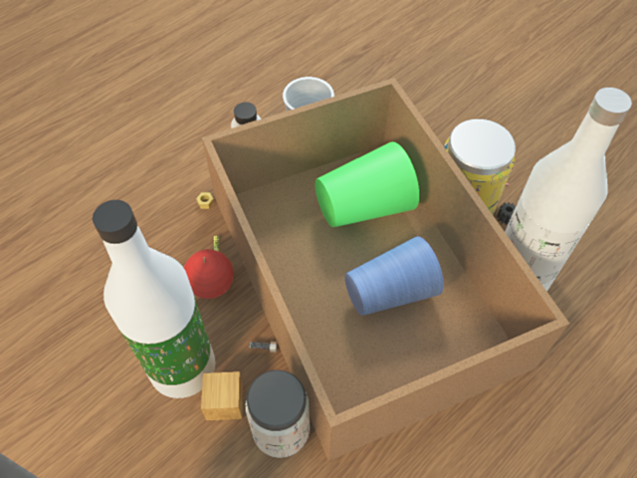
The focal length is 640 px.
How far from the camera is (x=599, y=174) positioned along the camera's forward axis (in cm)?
60.9

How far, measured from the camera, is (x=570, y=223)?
64.3cm

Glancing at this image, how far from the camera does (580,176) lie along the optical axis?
606 millimetres

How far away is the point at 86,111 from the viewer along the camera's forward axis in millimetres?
955

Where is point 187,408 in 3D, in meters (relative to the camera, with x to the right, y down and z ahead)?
(-0.145, 0.188, 0.709)

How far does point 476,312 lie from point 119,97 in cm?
61.2

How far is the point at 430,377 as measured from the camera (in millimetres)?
604

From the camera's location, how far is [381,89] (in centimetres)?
81.9

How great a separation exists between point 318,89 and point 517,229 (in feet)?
1.14

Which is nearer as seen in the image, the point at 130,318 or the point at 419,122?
the point at 130,318

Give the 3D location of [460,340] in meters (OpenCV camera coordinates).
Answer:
(0.167, 0.119, 0.752)

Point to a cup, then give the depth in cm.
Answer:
(395,278), 72.2 cm

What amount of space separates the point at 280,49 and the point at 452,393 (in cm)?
62.6

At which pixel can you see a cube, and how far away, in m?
[222,395], 0.677 m

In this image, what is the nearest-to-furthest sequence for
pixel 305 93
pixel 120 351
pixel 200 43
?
pixel 120 351 < pixel 305 93 < pixel 200 43

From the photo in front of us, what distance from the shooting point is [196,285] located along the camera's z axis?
0.75m

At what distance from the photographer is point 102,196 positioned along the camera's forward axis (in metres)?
0.87

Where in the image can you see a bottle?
(153, 306)

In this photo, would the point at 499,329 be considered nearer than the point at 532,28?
Yes

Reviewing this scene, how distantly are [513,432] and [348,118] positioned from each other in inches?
16.99
